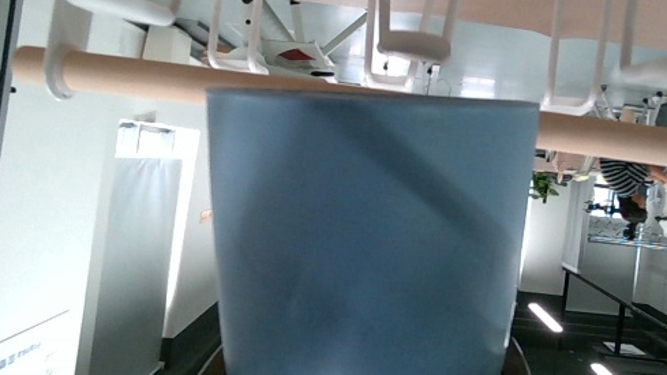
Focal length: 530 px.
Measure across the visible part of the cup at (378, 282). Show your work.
Real span ≈ 6.6 cm
Edge pixels: (218, 282), (517, 282)
Span in the image = 517 − 218 = 299 px
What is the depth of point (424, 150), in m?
0.097
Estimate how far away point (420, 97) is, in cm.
9.5
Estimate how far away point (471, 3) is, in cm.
57.8
